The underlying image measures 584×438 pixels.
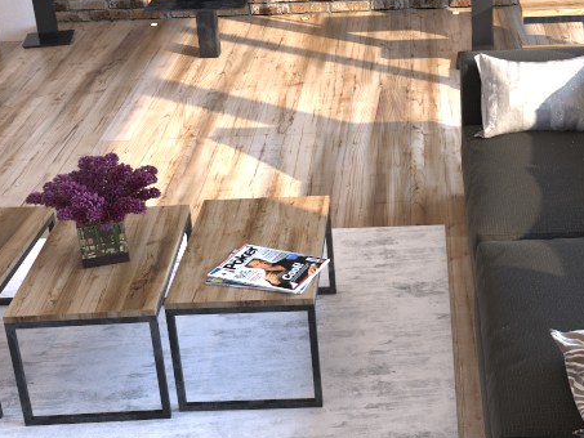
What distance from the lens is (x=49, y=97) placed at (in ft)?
19.1

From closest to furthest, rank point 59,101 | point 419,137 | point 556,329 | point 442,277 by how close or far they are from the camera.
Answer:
point 556,329, point 442,277, point 419,137, point 59,101

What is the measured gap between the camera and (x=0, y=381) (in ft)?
11.4

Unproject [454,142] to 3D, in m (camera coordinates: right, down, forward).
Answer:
(0.70, -0.33, 4.88)

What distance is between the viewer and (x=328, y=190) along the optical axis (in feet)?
14.9

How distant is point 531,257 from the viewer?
3.11m

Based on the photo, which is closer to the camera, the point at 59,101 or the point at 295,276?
the point at 295,276

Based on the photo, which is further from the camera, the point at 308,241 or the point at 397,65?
the point at 397,65

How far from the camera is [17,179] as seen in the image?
4888 millimetres

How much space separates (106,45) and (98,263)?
11.4ft

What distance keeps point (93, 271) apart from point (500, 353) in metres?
1.21

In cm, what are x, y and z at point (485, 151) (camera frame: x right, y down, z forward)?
(66, -23, 383)

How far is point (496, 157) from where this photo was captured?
3.75m

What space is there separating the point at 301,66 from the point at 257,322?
8.50ft

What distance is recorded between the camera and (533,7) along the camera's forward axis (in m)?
5.36

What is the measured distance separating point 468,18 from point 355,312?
3357 mm

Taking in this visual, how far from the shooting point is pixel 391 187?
4508 mm

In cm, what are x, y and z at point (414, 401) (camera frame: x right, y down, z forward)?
(34, 51, 319)

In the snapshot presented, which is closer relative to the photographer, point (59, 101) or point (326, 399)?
point (326, 399)

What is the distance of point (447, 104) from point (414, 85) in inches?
13.0

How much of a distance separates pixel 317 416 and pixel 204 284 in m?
0.48

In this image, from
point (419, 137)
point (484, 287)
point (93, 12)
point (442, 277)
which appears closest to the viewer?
point (484, 287)

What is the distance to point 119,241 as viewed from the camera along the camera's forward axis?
331cm
